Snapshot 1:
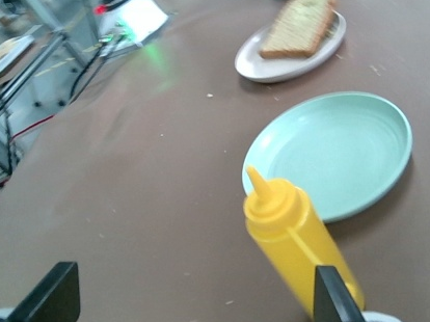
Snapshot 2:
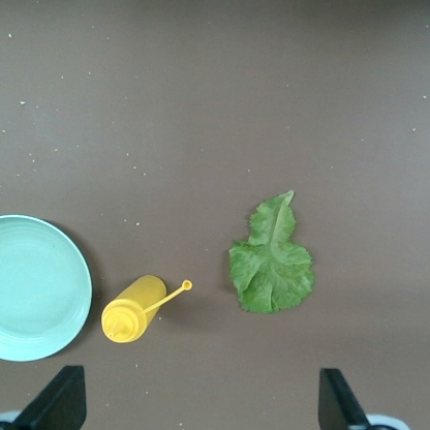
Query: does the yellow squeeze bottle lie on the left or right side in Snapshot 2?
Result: Left
